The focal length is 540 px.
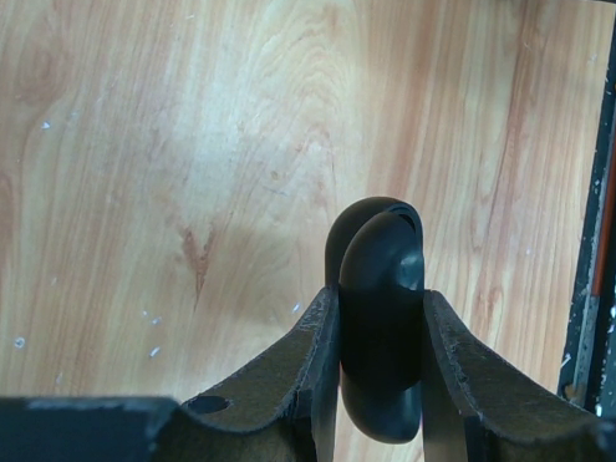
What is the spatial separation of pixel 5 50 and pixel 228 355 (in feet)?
0.41

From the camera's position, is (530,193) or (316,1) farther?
(530,193)

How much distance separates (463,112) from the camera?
9.81 inches

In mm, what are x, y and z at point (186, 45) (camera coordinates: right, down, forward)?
(-43, -66, 201)

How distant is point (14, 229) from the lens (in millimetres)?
182

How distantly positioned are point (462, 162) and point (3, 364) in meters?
0.20

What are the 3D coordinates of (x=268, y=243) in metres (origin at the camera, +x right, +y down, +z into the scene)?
(-0.015, 0.005, 0.214)

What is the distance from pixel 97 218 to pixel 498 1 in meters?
0.21

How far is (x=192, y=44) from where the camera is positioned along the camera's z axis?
0.662ft

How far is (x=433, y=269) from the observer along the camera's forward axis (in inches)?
9.61

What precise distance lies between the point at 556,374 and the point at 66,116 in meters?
0.26

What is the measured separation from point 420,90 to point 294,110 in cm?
6.2

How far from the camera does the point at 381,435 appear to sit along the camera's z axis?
136mm

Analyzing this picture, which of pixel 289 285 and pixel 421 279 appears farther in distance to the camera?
pixel 289 285

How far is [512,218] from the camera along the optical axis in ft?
0.86

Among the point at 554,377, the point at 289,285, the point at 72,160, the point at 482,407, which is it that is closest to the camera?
the point at 482,407

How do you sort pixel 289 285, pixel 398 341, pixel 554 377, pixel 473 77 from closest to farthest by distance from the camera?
pixel 398 341 → pixel 289 285 → pixel 473 77 → pixel 554 377

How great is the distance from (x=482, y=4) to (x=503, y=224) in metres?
0.11

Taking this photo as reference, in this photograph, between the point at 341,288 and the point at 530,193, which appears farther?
the point at 530,193

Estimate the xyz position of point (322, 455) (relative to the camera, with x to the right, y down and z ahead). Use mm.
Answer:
(3, 39, 94)

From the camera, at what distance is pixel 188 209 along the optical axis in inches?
7.97

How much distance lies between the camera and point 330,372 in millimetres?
104

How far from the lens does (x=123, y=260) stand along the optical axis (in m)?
0.19
